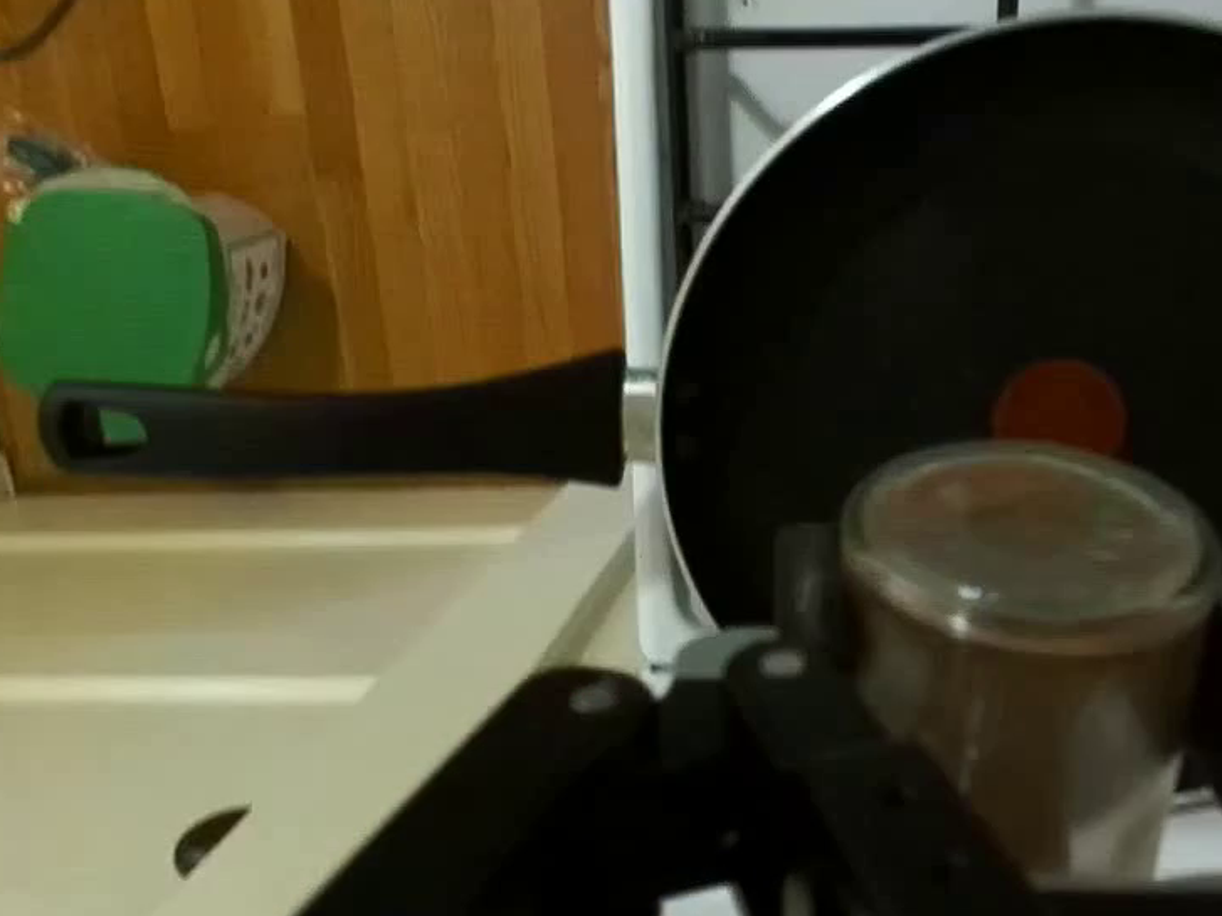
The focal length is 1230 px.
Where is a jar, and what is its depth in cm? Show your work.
Position in the image: (1032, 552)
Edges: (852, 614), (1190, 698)
Apparent size = sqrt((1190 - 852)**2 + (698 - 614)**2) = 348 px
Actual size ~ 4.1 cm
Depth = focal length * actual size / apparent size = 1230 * 4.1 / 348 = 14.5 cm
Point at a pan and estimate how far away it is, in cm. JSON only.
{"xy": [1108, 227], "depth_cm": 40.3}
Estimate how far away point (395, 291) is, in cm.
150.7
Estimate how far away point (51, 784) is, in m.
0.912
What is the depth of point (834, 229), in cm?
40.7
